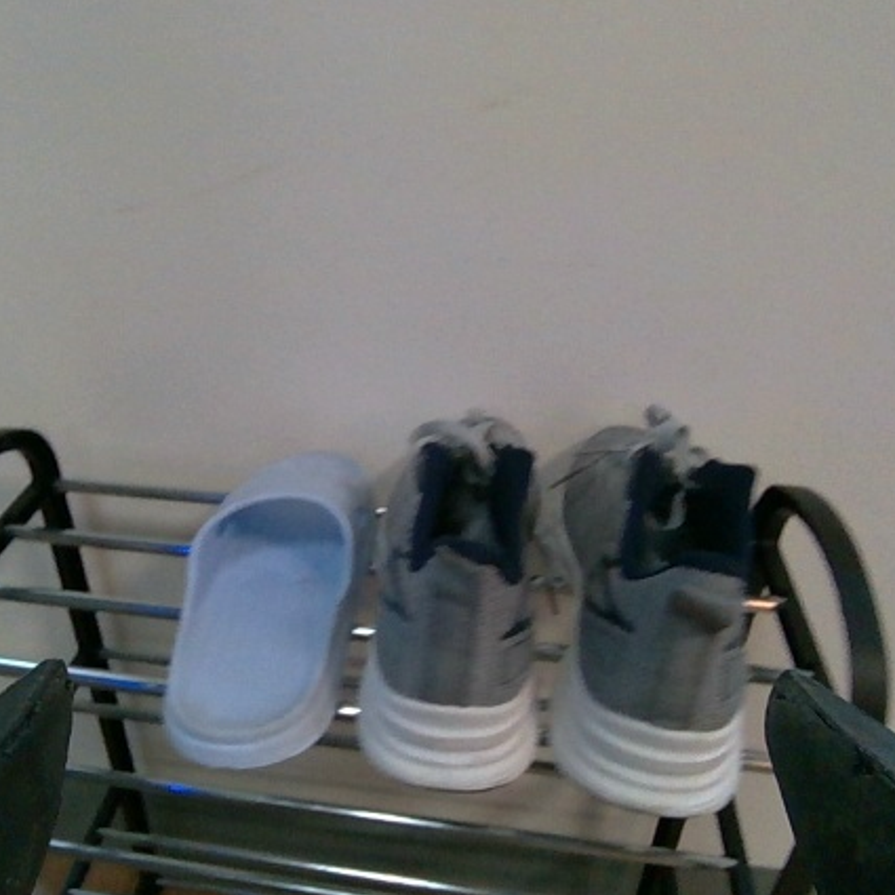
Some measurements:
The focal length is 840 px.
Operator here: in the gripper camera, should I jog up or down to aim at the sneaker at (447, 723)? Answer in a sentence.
Per the wrist feed, pointing the jaws at the sneaker at (447, 723) needs a move down.
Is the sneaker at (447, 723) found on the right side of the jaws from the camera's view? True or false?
True.
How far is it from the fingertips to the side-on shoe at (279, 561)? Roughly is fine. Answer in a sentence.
The side-on shoe at (279, 561) is located 37 centimeters from the end effector's fingertips.
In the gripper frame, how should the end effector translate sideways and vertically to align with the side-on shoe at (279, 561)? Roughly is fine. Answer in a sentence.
The in-plane displacement from the gripper axis to the side-on shoe at (279, 561) amounts to 5 centimeters to the left and 19 centimeters down.
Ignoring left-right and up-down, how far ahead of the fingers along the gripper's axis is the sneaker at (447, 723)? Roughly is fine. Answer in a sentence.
Measured along the approach axis, the fingertips are short of the sneaker at (447, 723) by 20 centimeters.
